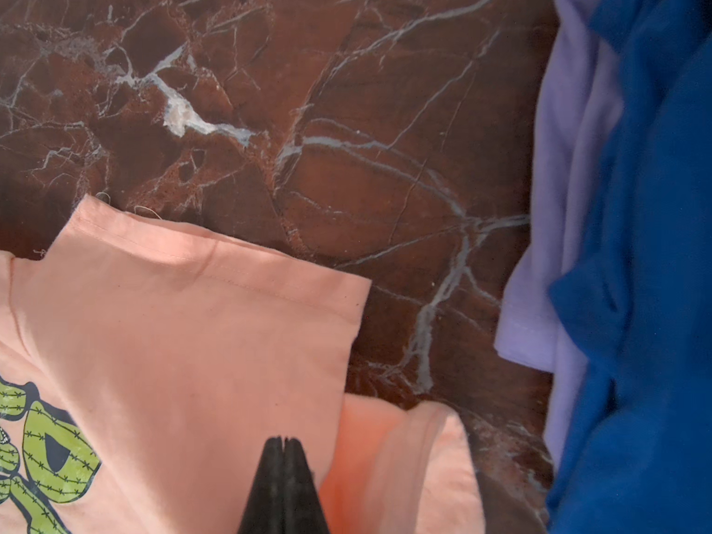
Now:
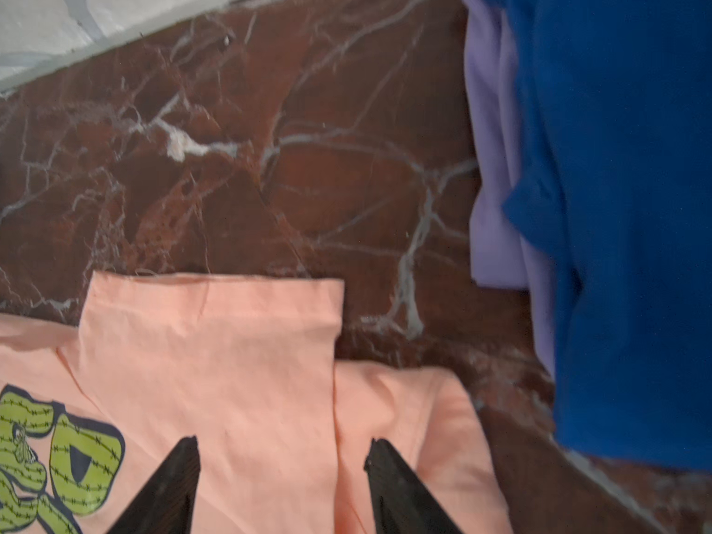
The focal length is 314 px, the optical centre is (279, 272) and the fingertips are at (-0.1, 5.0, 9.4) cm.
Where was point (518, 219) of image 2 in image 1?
[565, 310]
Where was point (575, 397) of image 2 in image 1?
[579, 501]
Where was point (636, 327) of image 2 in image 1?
[657, 459]
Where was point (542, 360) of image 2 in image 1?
[546, 444]
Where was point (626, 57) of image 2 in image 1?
out of view
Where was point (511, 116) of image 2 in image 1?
[584, 185]
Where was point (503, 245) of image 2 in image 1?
[537, 324]
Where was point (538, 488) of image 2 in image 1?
out of view
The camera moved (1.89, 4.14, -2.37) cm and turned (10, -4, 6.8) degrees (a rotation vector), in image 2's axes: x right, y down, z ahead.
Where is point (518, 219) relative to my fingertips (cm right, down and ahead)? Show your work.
Same point in image 1: (565, 310)
Lens distortion: small
With the camera's turn undone = (565, 310) rotated by (-10, 4, -6.8) degrees = (623, 332)
Shift in y = 332 − 219 = 113 px
Pixels from centre = 332 − 272 = 60 px
Depth = (focal length × move down − pixels from centre × move ahead) / shift = (314 × 4.14 − 60 × (-2.37)) / 113 = (1299.96 − (-142.2)) / 113 = 1442.16 / 113 = 12.8 cm
Right of the camera = (x − centre x) × depth / focal length = (518 − 279) × 12.8 / 314 = 9.7 cm
Down from the camera = (y − centre y) × depth / focal length = (219 − 272) × 12.8 / 314 = -2.2 cm
From the fingertips = (right, down, depth) − fingertips = (9.7, -2.2, 12.8) − (-0.1, 5.0, 9.4) = (9.8, -7.2, 3.4) cm
Would the fingertips close on that exact spot? no
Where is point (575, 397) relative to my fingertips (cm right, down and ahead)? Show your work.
Same point in image 1: (579, 501)
Lens distortion: small
With the camera's turn undone = (579, 501) rotated by (-10, 4, -6.8) degrees = (715, 573)
Shift in y = 573 − 397 = 176 px
Pixels from centre = 573 − 272 = 301 px
Depth = (focal length × move down − pixels from centre × move ahead) / shift = (314 × 4.14 − 301 × (-2.37)) / 176 = (1299.96 − (-713.37)) / 176 = 2013.33 / 176 = 11.4 cm
Right of the camera ≈ 10.8 cm
Down from the camera ≈ 4.2 cm
From the fingertips = (right, down, depth) − fingertips = (10.8, 4.2, 11.4) − (-0.1, 5.0, 9.4) = (10.9, -0.8, 2.0) cm
Would the fingertips close on that exact spot? no
